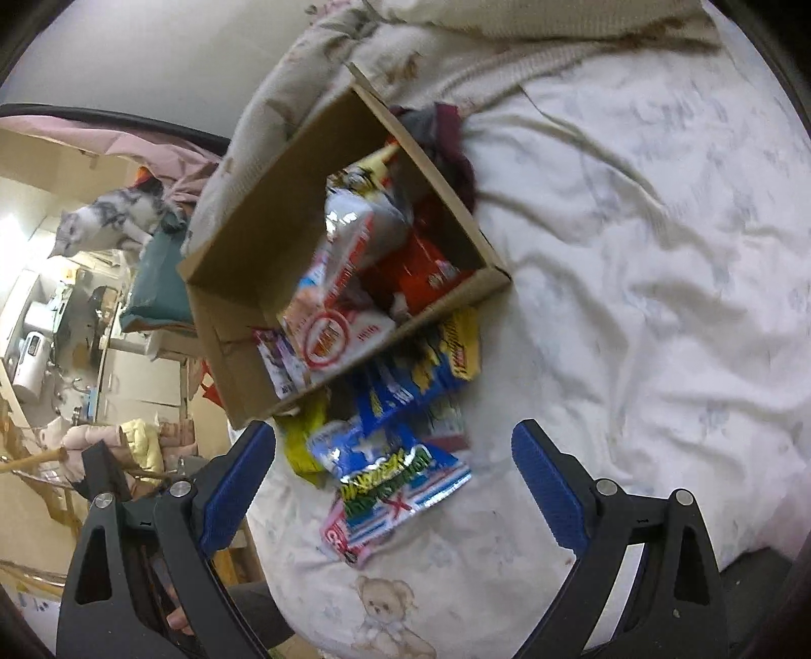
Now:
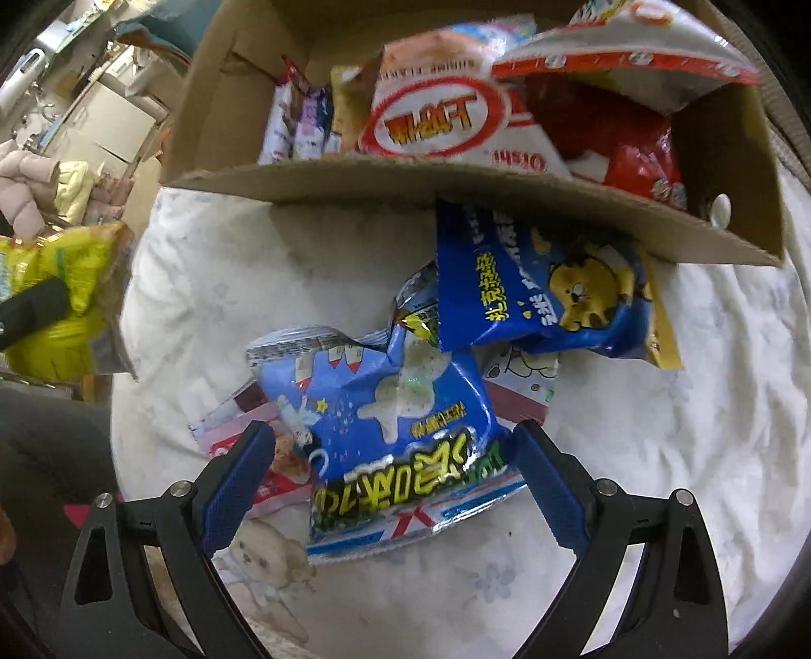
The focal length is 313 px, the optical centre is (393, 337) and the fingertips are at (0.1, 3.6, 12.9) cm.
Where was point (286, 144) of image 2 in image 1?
[284, 375]
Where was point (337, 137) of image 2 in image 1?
[302, 362]
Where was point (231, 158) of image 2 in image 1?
[262, 400]
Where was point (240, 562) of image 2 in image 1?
[375, 616]
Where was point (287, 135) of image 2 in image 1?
[280, 370]
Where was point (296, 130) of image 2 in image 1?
[283, 363]
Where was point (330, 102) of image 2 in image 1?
[288, 339]
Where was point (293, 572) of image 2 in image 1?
[402, 601]
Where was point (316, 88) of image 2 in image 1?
[277, 331]
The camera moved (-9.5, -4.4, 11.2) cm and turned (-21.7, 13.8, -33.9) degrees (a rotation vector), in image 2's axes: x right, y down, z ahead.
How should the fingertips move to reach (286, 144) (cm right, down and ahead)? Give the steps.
Same point in image 1: (284, 375)
Lens distortion: too large to triangulate
Depth: about 16.5 cm
Right of the camera: about -6.9 cm
Down from the camera: about -12.4 cm
From the fingertips = (right, down, depth) - fingertips = (-6.9, -12.4, 16.5) - (0.1, 3.6, 12.9) = (-7.0, -16.0, 3.6) cm
If I closed now, would that point be between the fingertips? no
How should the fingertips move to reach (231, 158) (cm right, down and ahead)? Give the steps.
Same point in image 1: (262, 400)
Lens distortion: too large to triangulate
Depth: about 14.7 cm
Right of the camera: about -9.7 cm
Down from the camera: about -10.8 cm
From the fingertips = (right, down, depth) - fingertips = (-9.7, -10.8, 14.7) - (0.1, 3.6, 12.9) = (-9.8, -14.4, 1.8) cm
If I closed now, would that point be between the fingertips? no
